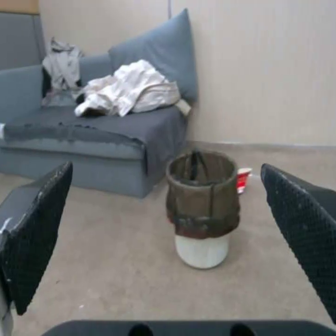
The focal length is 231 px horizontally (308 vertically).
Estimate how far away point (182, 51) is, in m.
1.514
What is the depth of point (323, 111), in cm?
139.7
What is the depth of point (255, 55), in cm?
145.6
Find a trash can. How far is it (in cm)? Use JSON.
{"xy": [201, 208], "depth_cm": 69.4}
